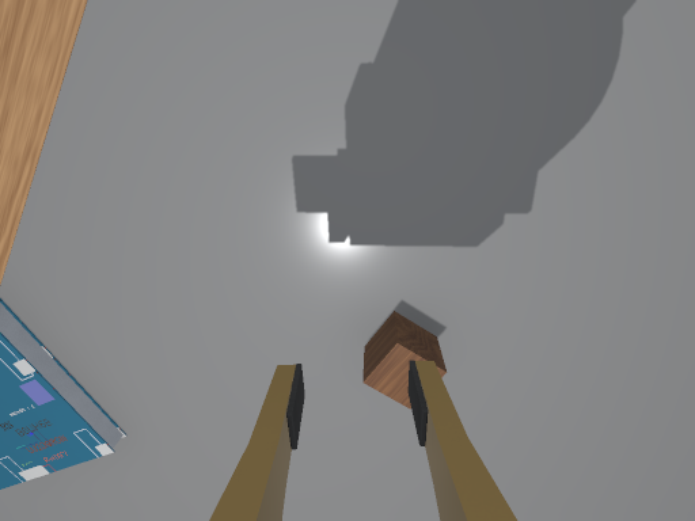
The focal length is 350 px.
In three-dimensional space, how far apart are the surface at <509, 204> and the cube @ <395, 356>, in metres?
0.104 m
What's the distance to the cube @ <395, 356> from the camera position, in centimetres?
19.2 cm
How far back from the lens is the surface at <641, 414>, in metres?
0.238 m
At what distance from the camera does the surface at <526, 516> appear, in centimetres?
28.6 cm
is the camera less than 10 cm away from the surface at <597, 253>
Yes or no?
no
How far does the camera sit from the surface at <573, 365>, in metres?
0.227 m
